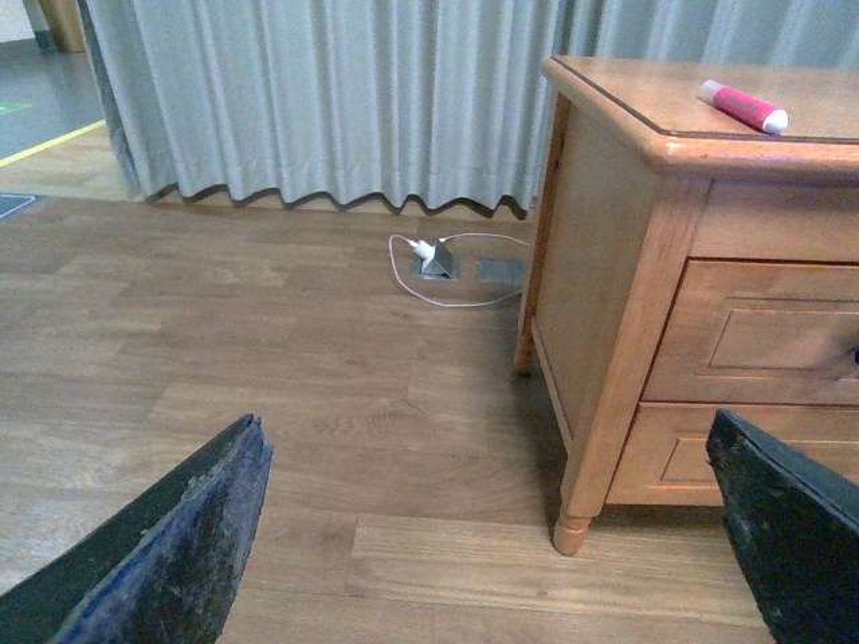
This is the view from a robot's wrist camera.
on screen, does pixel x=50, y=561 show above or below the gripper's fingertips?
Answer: below
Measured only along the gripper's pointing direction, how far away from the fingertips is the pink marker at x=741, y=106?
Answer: 34.6 centimeters
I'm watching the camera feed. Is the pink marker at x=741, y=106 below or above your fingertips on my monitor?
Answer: above
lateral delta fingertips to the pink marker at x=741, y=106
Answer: right: 22.3 centimeters
